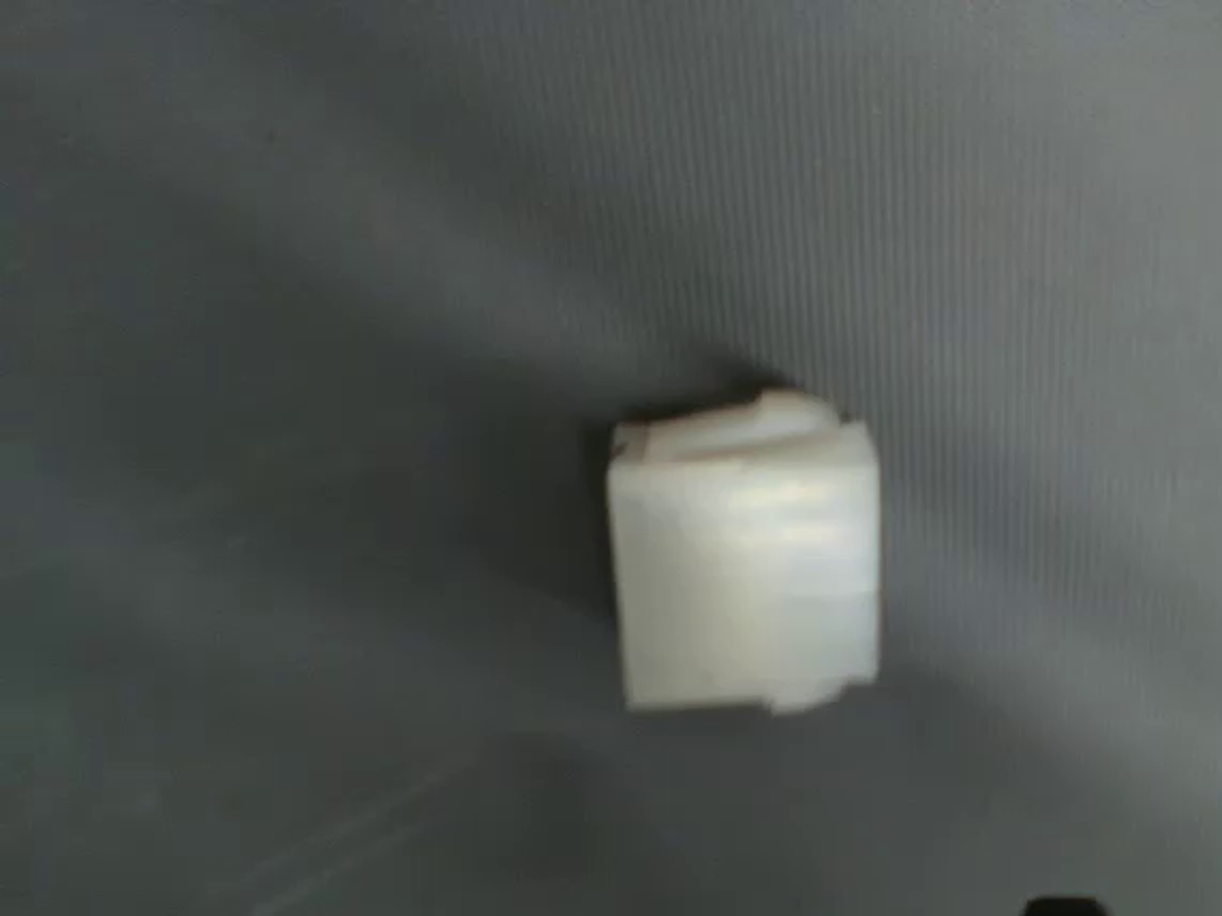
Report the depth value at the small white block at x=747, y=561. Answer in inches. About 4.7 in.
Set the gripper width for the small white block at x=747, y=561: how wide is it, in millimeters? About 25 mm.
